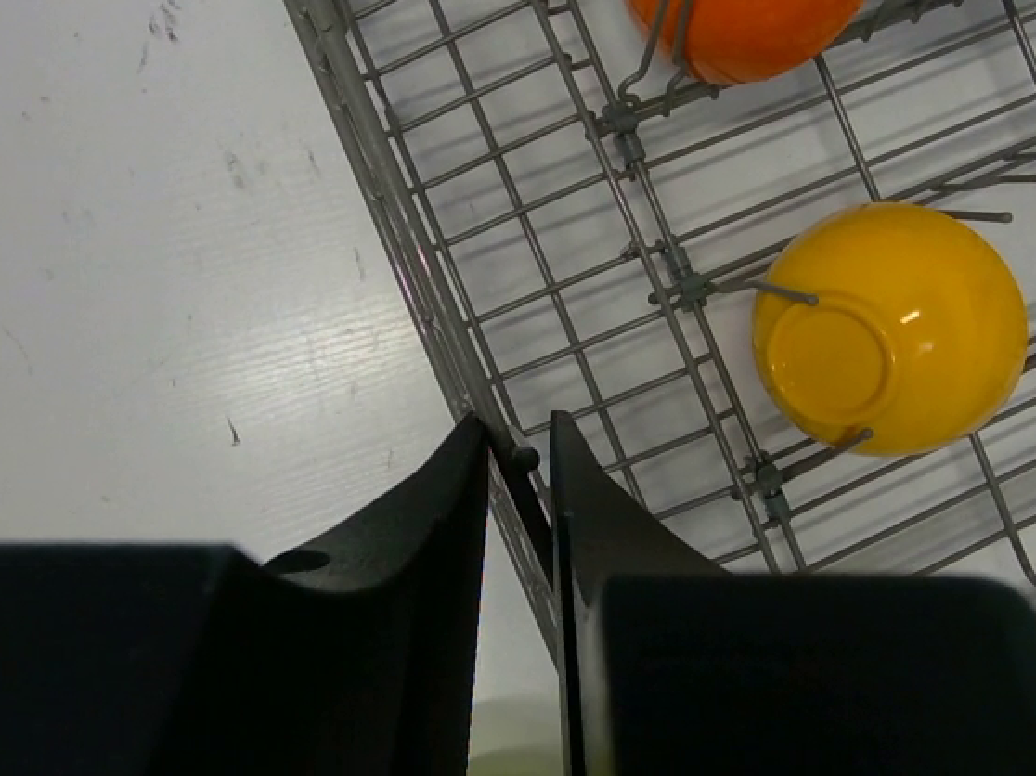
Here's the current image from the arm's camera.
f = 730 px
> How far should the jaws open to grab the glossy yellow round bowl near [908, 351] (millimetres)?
104 millimetres or so.
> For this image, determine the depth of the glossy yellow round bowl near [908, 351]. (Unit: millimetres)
The glossy yellow round bowl near [908, 351] sits about 269 millimetres away.
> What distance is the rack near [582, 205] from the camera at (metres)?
Estimated at 0.379 metres.
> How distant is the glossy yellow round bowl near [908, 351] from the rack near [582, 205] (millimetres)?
I get 177 millimetres.
